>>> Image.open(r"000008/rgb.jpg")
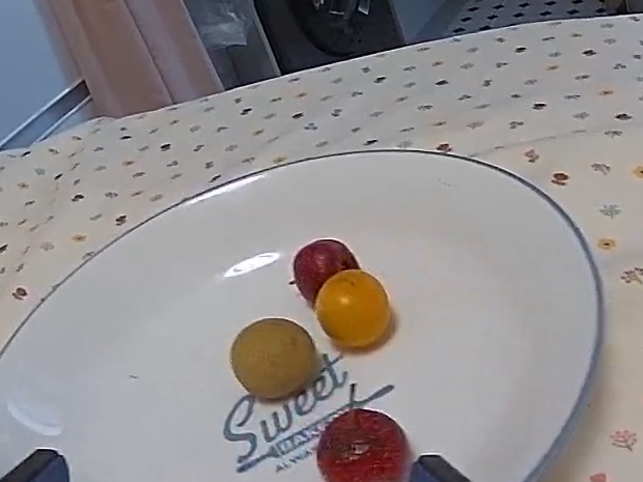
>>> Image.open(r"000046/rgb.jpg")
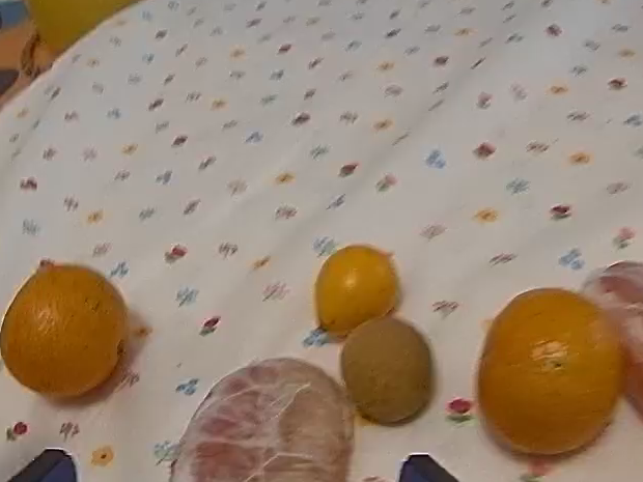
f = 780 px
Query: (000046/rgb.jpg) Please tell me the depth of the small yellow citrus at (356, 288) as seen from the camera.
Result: Around 22.2 cm.
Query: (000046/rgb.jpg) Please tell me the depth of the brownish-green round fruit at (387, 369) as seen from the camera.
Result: Around 19.4 cm.
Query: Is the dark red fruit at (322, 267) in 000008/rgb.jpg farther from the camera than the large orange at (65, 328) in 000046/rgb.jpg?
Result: Yes.
